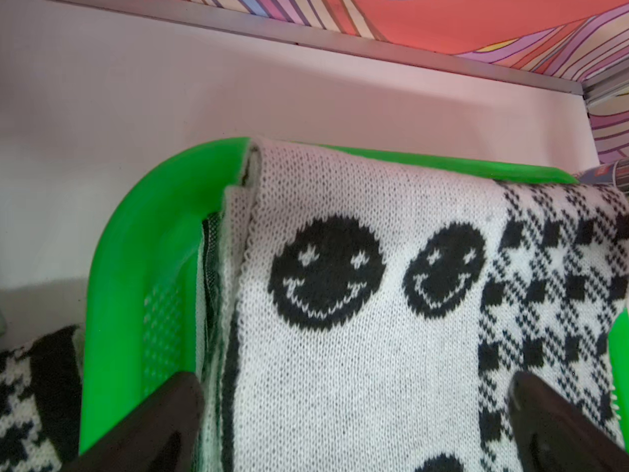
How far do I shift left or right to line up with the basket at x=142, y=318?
91 millimeters left

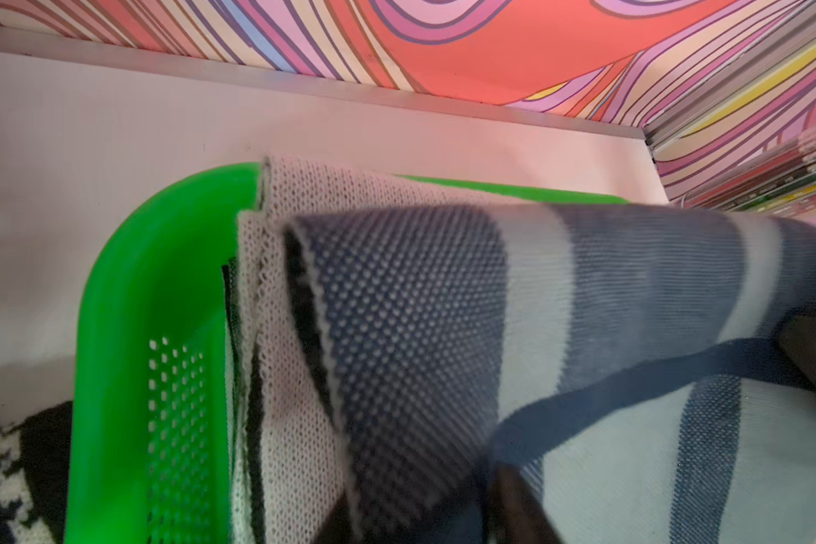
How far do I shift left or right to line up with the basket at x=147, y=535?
99 millimeters left

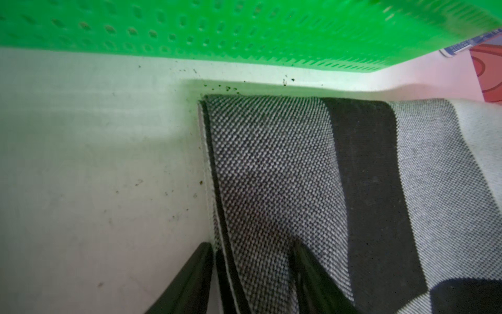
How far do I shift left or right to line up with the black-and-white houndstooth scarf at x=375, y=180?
87 millimeters right

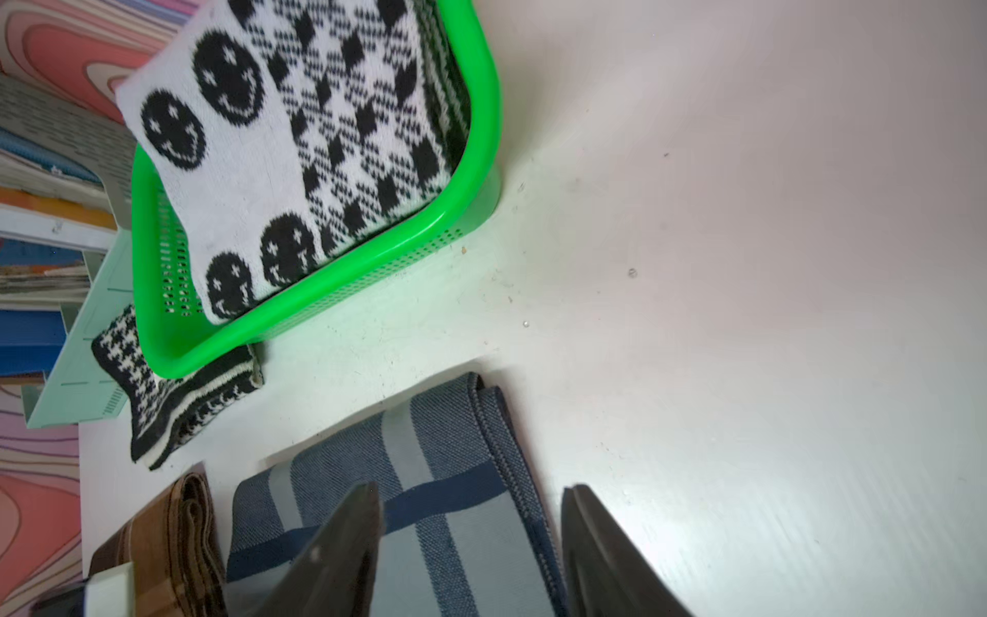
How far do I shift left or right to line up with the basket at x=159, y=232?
324 millimeters left

